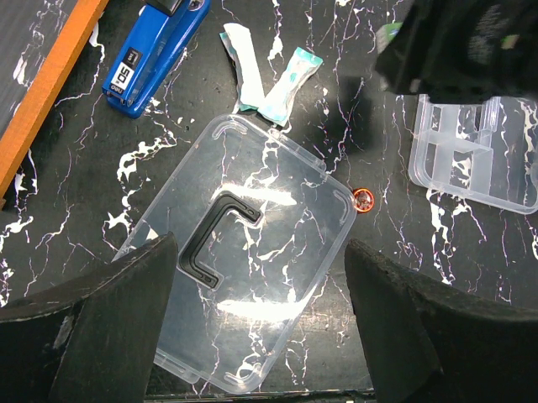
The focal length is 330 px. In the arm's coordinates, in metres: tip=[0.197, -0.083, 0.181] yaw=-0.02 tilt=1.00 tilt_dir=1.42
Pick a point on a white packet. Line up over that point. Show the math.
White packet: pixel (277, 105)
Spot straight below the gripper: (225, 244)
Error right in the image ≈ 0.047 m
Error up in the image ≈ 0.138 m
Image right, in the arm's axes = (cos(yaw), sin(yaw)) = (cos(-0.02), sin(-0.02)) = (1.000, -0.020)
Image up, in the arm's axes = (-sin(yaw), cos(yaw)) = (0.020, 1.000)
Move = error right × image right + error up × image up = 0.047 × (1.000, -0.020) + 0.138 × (0.020, 1.000) = (0.050, 0.137) m
New position = tip + move = (0.197, -0.083) + (0.050, 0.137) = (0.247, 0.054) m
Distance to move = √(0.050² + 0.137²) = 0.146 m
Lined up before moving (within 0.02 m)? 0.146 ≥ 0.02, so no
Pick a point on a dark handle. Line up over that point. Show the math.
Dark handle: pixel (227, 201)
Spot straight below the gripper: (225, 244)
Error right in the image ≈ -0.002 m
Error up in the image ≈ 0.038 m
Image right, in the arm's axes = (cos(yaw), sin(yaw)) = (cos(-0.02), sin(-0.02)) = (1.000, -0.020)
Image up, in the arm's axes = (-sin(yaw), cos(yaw)) = (0.020, 1.000)
Move = error right × image right + error up × image up = -0.002 × (1.000, -0.020) + 0.038 × (0.020, 1.000) = (-0.001, 0.038) m
New position = tip + move = (0.197, -0.083) + (-0.001, 0.038) = (0.196, -0.045) m
Distance to move = √((-0.001)² + 0.038²) = 0.038 m
Lined up before moving (within 0.02 m)? 0.038 ≥ 0.02, so no
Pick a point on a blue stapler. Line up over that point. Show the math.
Blue stapler: pixel (166, 24)
Spot straight below the gripper: (225, 244)
Error right in the image ≈ -0.059 m
Error up in the image ≈ 0.186 m
Image right, in the arm's axes = (cos(yaw), sin(yaw)) = (cos(-0.02), sin(-0.02)) = (1.000, -0.020)
Image up, in the arm's axes = (-sin(yaw), cos(yaw)) = (0.020, 1.000)
Move = error right × image right + error up × image up = -0.059 × (1.000, -0.020) + 0.186 × (0.020, 1.000) = (-0.055, 0.187) m
New position = tip + move = (0.197, -0.083) + (-0.055, 0.187) = (0.142, 0.104) m
Distance to move = √((-0.055)² + 0.187²) = 0.195 m
Lined up before moving (within 0.02 m)? 0.195 ≥ 0.02, so no
